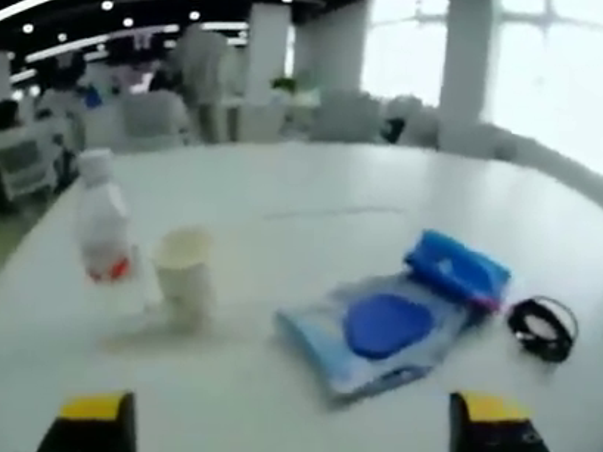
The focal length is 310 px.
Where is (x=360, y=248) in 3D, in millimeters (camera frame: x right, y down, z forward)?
(87, 32, 458)

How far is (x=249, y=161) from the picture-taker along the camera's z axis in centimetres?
85.0

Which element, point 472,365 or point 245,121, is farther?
point 245,121

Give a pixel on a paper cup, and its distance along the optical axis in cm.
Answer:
[185,274], 25.6 cm

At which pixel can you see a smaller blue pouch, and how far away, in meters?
(456, 267), 0.352 meters

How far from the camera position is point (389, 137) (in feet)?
8.118

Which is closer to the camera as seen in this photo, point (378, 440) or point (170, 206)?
point (378, 440)

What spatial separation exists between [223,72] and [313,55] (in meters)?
3.484

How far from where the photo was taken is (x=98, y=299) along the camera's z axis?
301 mm

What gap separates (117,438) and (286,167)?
0.784m

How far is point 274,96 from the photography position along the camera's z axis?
10.831 feet

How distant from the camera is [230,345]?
0.270 meters

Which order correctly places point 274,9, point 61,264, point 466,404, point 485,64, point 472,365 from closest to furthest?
point 466,404, point 472,365, point 61,264, point 485,64, point 274,9

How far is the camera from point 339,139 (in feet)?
7.333

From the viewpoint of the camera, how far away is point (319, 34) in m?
4.949

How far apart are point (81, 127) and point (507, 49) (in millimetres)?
4373

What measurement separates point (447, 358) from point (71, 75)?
3.632 meters

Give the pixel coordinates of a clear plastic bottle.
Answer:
(103, 234)

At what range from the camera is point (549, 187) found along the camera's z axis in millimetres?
1224

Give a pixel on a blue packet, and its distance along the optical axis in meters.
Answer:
(382, 334), 0.282 meters

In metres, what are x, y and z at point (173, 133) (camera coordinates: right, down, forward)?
(-0.925, -0.707, 2.106)
